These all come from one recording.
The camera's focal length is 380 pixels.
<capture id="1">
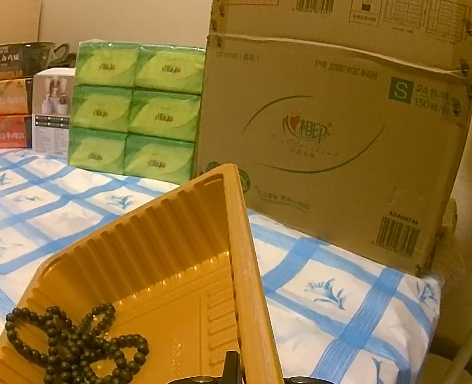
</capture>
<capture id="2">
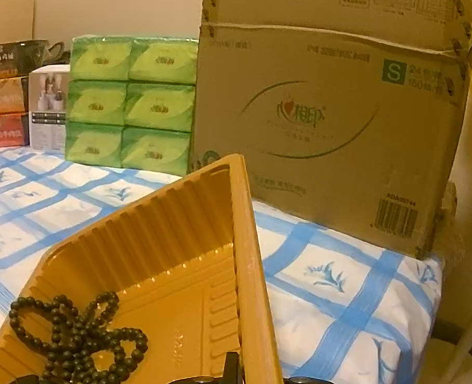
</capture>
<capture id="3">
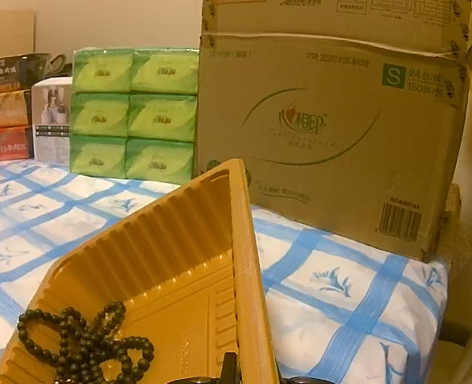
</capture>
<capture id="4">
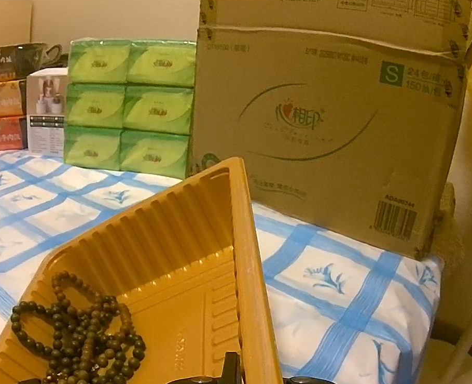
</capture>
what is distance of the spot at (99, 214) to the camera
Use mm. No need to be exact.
Estimated at 537 mm.
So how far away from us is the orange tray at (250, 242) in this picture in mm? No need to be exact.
Approximately 185 mm.
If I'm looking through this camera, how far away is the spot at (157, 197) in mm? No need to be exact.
Close to 336 mm.
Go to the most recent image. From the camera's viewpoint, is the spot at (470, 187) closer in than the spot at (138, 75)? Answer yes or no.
no
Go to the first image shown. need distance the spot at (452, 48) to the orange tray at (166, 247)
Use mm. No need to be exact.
394 mm or so.
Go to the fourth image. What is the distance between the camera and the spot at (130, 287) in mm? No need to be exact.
The camera is 346 mm from the spot at (130, 287).
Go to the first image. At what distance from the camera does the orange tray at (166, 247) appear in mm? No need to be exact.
Estimated at 335 mm.
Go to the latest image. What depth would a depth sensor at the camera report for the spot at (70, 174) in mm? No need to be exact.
Roughly 681 mm.
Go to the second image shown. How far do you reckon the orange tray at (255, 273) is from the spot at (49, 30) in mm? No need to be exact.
They're about 2042 mm apart.
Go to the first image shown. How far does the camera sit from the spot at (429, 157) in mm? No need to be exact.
I'd say 443 mm.
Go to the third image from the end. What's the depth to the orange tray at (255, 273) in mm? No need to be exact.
Maybe 149 mm.
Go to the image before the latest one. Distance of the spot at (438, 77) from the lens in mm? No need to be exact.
Maybe 412 mm.
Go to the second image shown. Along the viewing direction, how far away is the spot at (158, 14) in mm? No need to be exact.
Approximately 1341 mm.
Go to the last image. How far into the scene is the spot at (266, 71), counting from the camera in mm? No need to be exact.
546 mm or so.
